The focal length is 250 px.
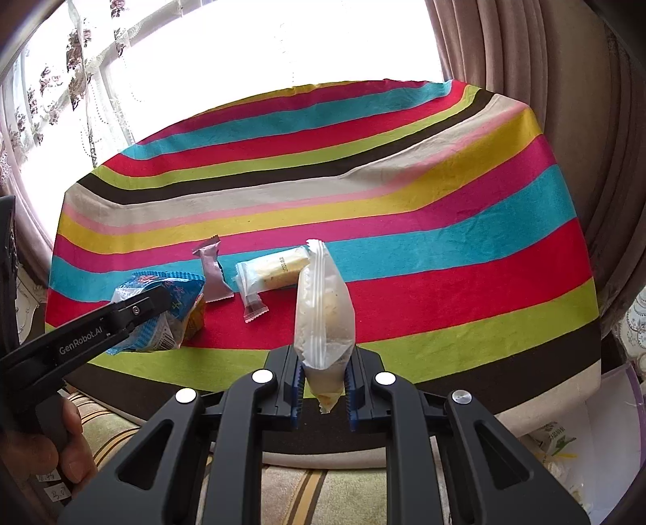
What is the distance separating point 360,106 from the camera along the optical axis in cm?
44.8

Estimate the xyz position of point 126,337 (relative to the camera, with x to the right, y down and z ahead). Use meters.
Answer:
(-0.118, 0.041, 0.109)

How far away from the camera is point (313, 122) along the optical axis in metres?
0.47

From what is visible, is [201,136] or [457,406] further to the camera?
[201,136]

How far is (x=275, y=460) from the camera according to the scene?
13.6 cm

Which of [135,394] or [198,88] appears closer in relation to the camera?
[135,394]

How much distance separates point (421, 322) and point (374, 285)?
59 mm

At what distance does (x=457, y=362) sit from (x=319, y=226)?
0.23 m

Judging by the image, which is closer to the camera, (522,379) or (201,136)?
(522,379)

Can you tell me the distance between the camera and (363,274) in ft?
0.82

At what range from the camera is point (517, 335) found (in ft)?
0.55

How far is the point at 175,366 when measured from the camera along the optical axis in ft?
0.65

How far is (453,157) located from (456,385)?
275mm

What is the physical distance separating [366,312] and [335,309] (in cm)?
13.9

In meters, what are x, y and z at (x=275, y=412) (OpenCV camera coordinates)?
(-0.015, 0.044, 0.065)

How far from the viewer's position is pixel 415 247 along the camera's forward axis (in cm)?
26.5

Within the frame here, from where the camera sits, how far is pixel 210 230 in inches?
13.86

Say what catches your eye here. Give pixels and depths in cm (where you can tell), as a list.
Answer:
- clear zip bag (323,306)
- pink-grey wrapped bar (212,270): 25.0 cm
- bright striped cloth (444,225): 27.8 cm
- clear-wrapped yellow cake (270,270)
- clear bin (606,423)
